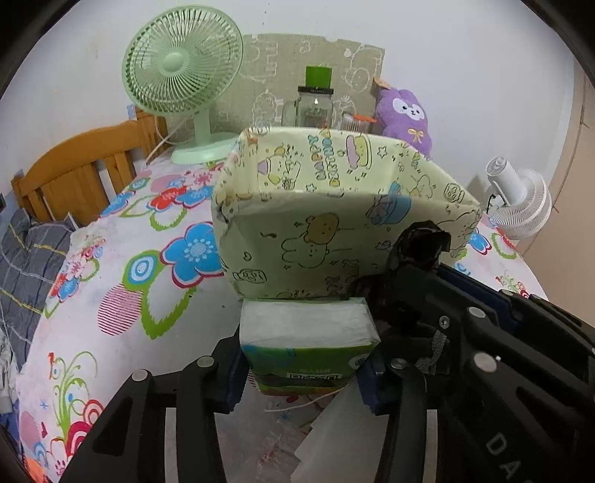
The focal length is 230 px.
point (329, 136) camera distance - 0.225 meters
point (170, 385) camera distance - 0.063 meters
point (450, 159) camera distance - 0.589 meters
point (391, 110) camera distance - 0.418 meters
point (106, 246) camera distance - 0.217 meters
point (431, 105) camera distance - 0.465 meters
